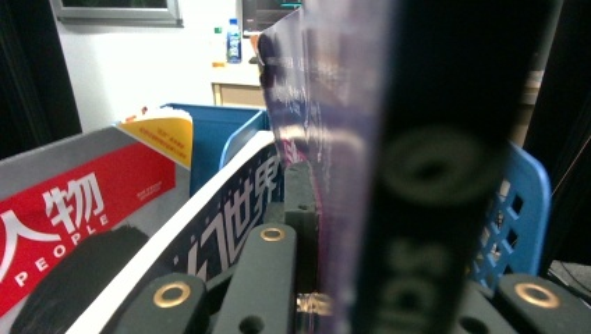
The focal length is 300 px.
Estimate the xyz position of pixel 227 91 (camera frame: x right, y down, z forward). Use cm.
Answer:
(-31.1, -35.5, 141.5)

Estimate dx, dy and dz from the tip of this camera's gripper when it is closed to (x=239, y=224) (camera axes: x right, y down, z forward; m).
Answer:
(-0.042, 0.028, 0.067)

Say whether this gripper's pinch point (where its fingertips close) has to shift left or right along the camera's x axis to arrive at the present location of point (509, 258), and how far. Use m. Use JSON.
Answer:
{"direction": "right", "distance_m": 0.112}

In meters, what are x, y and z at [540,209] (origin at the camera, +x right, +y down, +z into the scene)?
(0.121, 0.021, 0.148)

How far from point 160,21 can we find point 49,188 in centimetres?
139.3

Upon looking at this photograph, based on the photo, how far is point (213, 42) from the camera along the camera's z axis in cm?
134.1

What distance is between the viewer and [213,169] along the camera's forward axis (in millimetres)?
264

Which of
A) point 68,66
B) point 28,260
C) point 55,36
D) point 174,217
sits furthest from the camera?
point 68,66

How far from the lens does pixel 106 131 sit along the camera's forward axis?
0.577 ft

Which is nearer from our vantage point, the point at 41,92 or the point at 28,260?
the point at 28,260

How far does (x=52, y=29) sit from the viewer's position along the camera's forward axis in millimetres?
1176

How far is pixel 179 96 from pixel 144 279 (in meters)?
1.489

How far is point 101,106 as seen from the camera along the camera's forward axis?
5.051 feet

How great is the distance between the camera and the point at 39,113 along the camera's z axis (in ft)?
4.245

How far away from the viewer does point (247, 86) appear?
1.387m

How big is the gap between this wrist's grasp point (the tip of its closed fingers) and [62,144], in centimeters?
13.7

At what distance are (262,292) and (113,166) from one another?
0.166m

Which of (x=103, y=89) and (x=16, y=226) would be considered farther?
(x=103, y=89)

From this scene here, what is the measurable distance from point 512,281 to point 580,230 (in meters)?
1.389

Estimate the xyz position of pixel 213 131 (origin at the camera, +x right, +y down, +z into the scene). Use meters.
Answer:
(-0.067, -0.030, 0.253)

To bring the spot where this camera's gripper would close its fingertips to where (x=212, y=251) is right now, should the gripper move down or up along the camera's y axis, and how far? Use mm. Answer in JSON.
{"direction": "down", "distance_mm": 34}

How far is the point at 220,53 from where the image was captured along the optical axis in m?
1.402

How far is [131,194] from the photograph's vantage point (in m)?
0.202

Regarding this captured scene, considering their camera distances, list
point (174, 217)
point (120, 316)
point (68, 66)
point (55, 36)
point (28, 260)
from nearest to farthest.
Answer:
point (120, 316), point (174, 217), point (28, 260), point (55, 36), point (68, 66)

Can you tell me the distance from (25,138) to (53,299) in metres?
1.550

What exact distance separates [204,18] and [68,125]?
76.7cm

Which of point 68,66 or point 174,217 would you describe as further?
point 68,66
